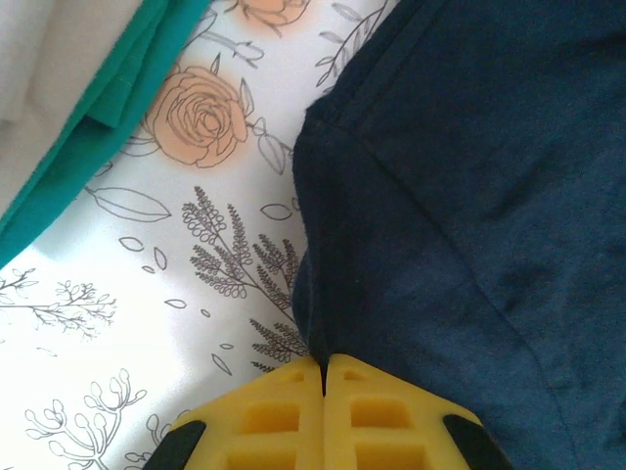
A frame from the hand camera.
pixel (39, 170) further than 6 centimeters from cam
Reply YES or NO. YES.
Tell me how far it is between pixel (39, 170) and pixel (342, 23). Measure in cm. Approx. 8.6 centimeters.
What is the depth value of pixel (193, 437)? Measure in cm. Approx. 5.9 centimeters.
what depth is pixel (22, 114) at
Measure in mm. Approx. 69 millimeters.
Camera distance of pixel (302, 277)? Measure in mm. Approx. 116 millimeters.
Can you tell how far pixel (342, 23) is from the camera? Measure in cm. Approx. 10.8 centimeters.
